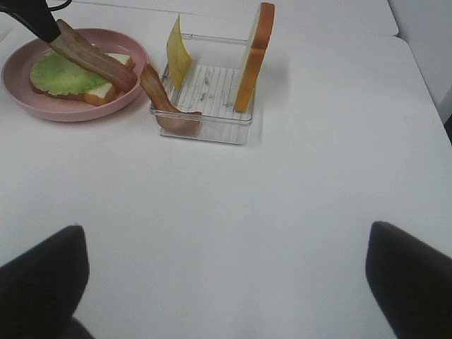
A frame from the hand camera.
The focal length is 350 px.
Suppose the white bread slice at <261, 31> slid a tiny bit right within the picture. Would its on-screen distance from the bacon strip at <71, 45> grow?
Yes.
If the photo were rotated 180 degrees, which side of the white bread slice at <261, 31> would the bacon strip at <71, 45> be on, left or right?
Right.
